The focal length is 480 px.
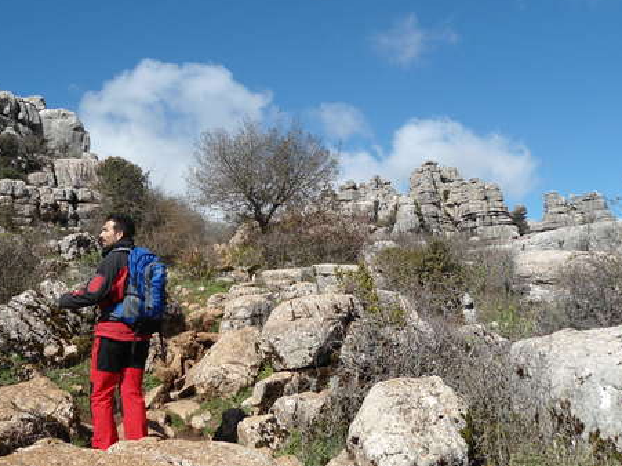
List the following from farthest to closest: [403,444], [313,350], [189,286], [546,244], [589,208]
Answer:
[589,208] > [546,244] > [189,286] > [313,350] > [403,444]

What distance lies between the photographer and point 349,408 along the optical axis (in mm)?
4619

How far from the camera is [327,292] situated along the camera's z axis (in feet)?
20.7

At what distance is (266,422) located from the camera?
474cm

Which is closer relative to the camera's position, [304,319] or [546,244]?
[304,319]

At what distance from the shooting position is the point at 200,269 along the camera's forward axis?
12775 mm

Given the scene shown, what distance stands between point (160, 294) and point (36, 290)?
4.65m

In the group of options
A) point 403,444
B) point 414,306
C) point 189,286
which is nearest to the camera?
point 403,444

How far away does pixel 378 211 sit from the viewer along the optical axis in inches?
1214

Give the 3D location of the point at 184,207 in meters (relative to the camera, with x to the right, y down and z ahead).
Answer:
(-5.71, -1.19, 22.05)

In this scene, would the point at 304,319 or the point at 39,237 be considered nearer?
the point at 304,319

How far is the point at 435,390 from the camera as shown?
369 centimetres

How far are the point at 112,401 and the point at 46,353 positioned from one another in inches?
125

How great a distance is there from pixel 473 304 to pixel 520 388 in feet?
17.3

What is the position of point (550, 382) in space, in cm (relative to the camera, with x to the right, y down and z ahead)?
(200, 124, 404)

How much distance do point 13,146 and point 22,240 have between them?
70.0 ft

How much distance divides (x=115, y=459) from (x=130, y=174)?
2556 centimetres

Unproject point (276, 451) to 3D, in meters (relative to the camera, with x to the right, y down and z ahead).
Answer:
(-0.30, 1.95, 4.49)

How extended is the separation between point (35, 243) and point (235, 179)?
8.90 meters

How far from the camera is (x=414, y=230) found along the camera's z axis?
2457 cm

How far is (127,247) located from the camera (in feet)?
14.8

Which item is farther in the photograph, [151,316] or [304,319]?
[304,319]

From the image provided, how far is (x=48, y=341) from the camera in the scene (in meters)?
6.91
